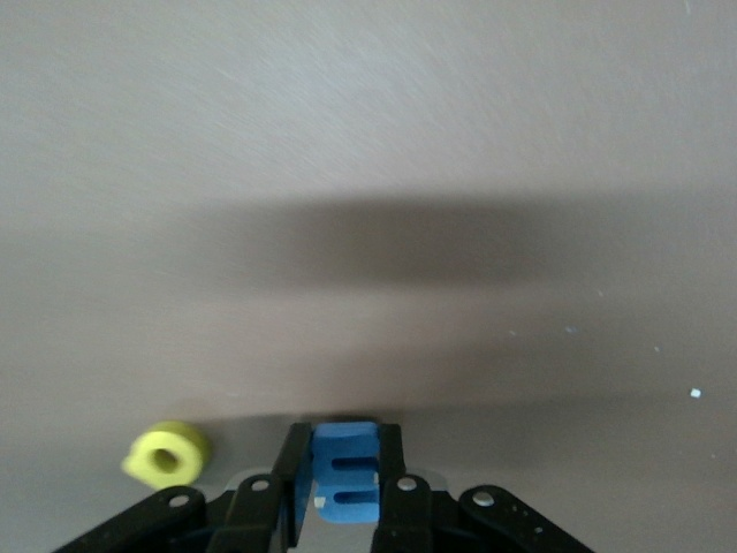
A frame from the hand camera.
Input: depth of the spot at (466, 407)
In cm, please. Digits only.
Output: 16.2
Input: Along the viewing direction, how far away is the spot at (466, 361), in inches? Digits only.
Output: 6.2
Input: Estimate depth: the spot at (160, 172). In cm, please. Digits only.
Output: 14.4
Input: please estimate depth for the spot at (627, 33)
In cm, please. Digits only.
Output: 13.0
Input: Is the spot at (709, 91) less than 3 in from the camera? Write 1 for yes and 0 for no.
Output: 0
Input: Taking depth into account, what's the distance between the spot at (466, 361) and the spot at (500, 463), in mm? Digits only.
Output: 44
